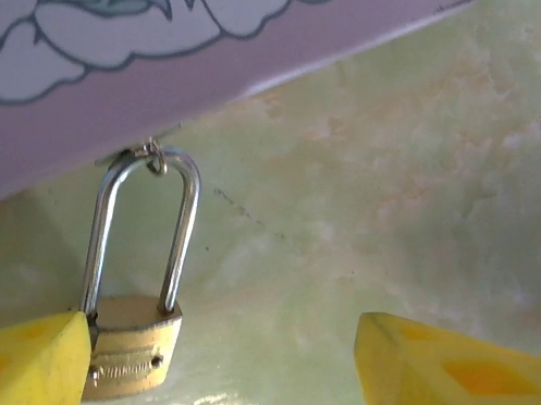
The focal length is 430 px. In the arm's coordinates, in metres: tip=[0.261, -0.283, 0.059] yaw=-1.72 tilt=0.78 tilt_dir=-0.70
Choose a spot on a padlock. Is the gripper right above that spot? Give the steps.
Padlock: at (130, 344)
Spot straight below the gripper: (177, 290)
Offset right in the picture ≈ -0.013 m
Offset up in the picture ≈ -0.013 m
Picture right, in the arm's axes = (cos(yaw), sin(yaw)) = (cos(-1.72), sin(-1.72)) = (-0.149, -0.989)
Picture up, in the arm's axes = (-sin(yaw), cos(yaw)) = (0.989, -0.149)
Move = offset right × picture right + offset up × picture up = -0.013 × (-0.149, -0.989) + (-0.013) × (0.989, -0.149) = (-0.011, 0.015) m
Target = tip + move = (0.261, -0.283) + (-0.011, 0.015) = (0.250, -0.268) m
Distance to move = √((-0.011)² + 0.015²) = 0.019 m
Lined up (within 0.02 m)? 0.019 < 0.02, so yes
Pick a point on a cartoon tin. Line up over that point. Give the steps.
Cartoon tin: at (86, 75)
Spot straight below the gripper: (177, 290)
Offset right in the picture ≈ -0.036 m
Offset up in the picture ≈ 0.037 m
Picture right, in the arm's axes = (cos(yaw), sin(yaw)) = (cos(-1.72), sin(-1.72)) = (-0.149, -0.989)
Picture up, in the arm's axes = (-sin(yaw), cos(yaw)) = (0.989, -0.149)
Move = offset right × picture right + offset up × picture up = -0.036 × (-0.149, -0.989) + 0.037 × (0.989, -0.149) = (0.042, 0.030) m
Target = tip + move = (0.261, -0.283) + (0.042, 0.030) = (0.303, -0.253) m
Distance to move = √(0.042² + 0.030²) = 0.052 m
Lined up before moving (within 0.02 m)? 0.052 ≥ 0.02, so no
